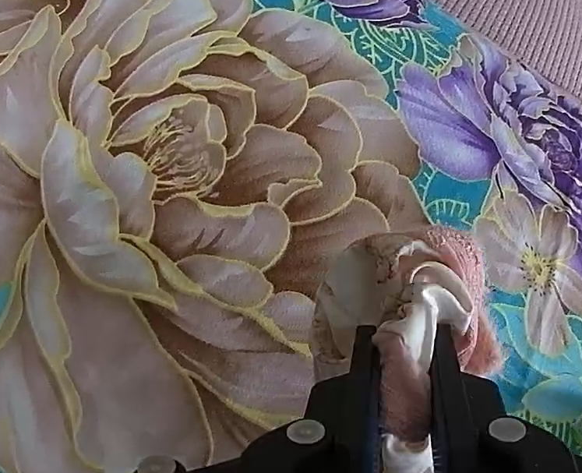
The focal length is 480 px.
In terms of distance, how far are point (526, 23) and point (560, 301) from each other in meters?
0.255

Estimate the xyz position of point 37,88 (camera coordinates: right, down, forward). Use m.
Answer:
(-0.130, -0.069, 0.206)

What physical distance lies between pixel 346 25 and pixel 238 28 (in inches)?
2.68

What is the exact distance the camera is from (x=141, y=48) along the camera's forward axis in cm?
22.8

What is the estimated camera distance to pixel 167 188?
203mm

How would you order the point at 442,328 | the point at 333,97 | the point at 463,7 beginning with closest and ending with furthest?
the point at 442,328 < the point at 333,97 < the point at 463,7

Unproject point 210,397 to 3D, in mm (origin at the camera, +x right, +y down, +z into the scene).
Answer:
(-33, 61, 176)

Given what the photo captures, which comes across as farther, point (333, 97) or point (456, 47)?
point (456, 47)

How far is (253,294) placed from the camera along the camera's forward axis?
19.3cm

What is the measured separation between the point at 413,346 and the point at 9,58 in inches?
9.30

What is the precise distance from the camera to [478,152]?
0.251 meters

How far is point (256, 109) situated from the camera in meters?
0.231

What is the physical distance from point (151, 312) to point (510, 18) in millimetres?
350

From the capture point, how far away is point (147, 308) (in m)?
0.183

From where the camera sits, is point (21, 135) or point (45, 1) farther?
point (45, 1)

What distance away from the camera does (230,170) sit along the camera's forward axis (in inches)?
8.45

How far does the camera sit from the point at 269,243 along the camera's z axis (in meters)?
0.203

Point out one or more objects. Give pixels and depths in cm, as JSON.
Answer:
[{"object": "floral blanket", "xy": [125, 150], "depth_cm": 20.6}]
